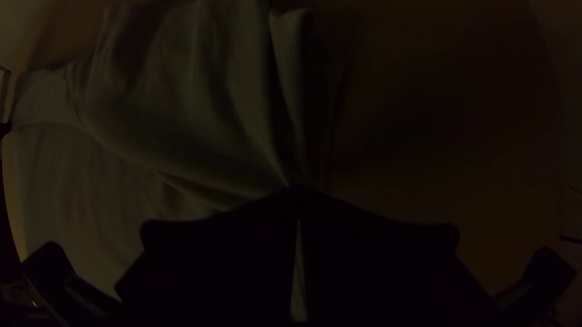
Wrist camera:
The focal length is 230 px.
Q: Camera-to-spot at pixel (485, 91) range? In m, please.
A: 0.119
Q: From the spot at pixel (143, 171), how far is the spot at pixel (446, 123)? In m, please.
A: 0.199
Q: I want to know how far the spot at pixel (266, 162) is from the camera. In m, please.
A: 0.114
Q: what is distance of the spot at pixel (143, 171) to the camera
In m, please.
A: 0.123
Q: Would the spot at pixel (124, 97) be more than 0.2 m from the camera in this shot?
A: No
Q: The spot at pixel (417, 19) is how far from the camera? In m, please.
A: 0.122
Q: How far from the camera would you say the spot at pixel (446, 123) is? In m, please.
A: 0.123
